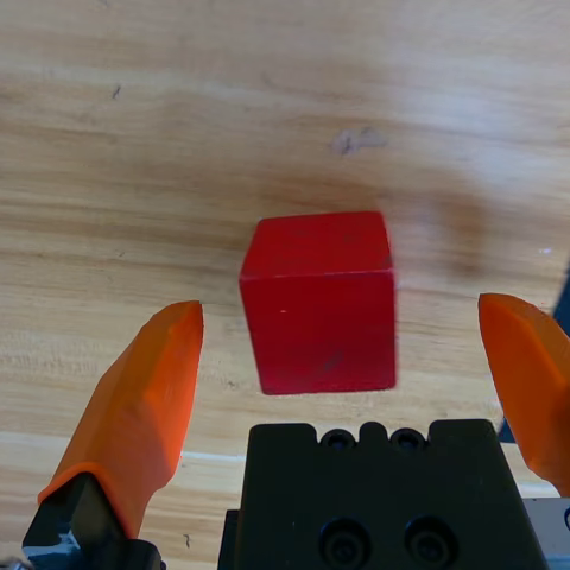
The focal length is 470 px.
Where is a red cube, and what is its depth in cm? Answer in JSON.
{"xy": [317, 285], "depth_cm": 11.5}
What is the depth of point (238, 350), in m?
0.181
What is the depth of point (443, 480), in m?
0.069
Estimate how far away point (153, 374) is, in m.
0.102
